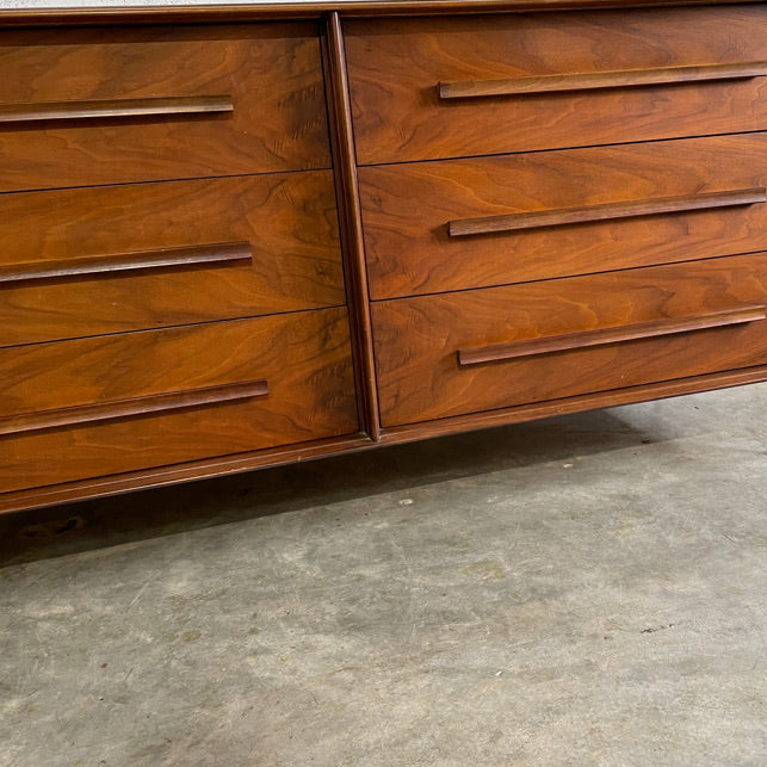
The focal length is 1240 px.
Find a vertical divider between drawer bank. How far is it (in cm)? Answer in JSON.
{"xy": [351, 224], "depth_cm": 177.2}
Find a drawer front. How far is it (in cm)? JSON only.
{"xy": [580, 79], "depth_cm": 182.4}
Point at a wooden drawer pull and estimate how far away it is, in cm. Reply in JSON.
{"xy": [602, 79], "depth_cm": 183.2}
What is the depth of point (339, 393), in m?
1.837
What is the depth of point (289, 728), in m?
1.445
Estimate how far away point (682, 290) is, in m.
1.951
